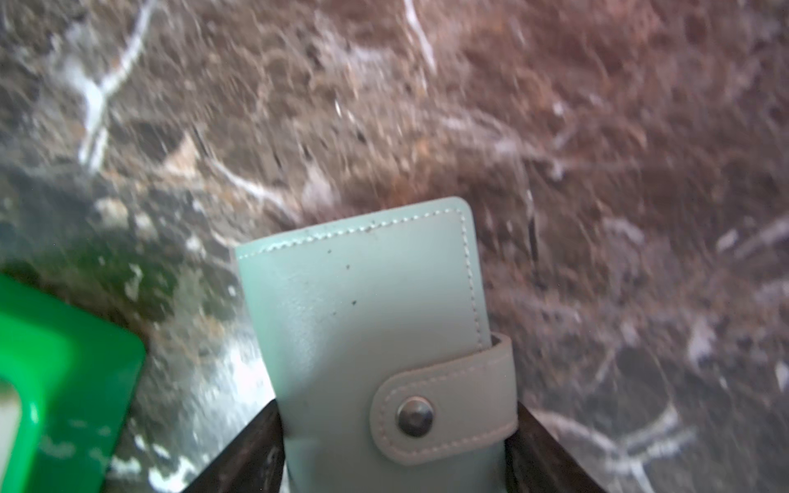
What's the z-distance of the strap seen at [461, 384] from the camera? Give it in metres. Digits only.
0.077

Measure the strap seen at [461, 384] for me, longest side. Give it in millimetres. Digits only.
43

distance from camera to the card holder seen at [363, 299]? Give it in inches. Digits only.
3.3

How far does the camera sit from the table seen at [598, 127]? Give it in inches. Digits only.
3.8

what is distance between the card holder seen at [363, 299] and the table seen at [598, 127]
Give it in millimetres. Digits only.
99

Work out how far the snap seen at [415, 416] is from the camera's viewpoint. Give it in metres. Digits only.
0.078

